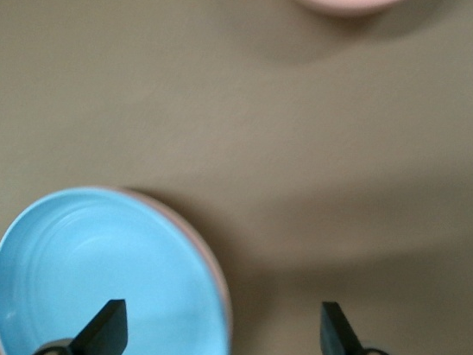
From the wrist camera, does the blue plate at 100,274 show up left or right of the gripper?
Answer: Left, that's it.
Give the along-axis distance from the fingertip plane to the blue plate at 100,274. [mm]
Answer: I'd say 105 mm.
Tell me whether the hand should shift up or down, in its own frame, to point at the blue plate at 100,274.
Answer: Move the gripper down.
